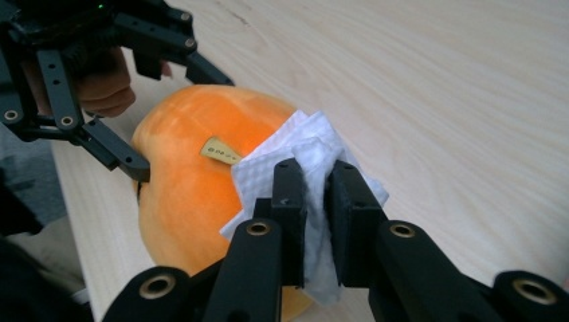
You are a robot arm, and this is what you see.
Q1. What's the depth to the orange plush toy at (195, 181)? No need to be exact. Reply in plain English.
A1. It's about 111 millimetres away.

Q2. How far back is pixel (132, 251) relative to the folded white wipe at (305, 157), as seen by the camera? No need to be exact. Reply in plain English.
A2. About 115 millimetres.

Q3. Give me the depth of pixel (53, 294). No need to be exact. Reply in plain English.
A3. Estimated at 259 millimetres.

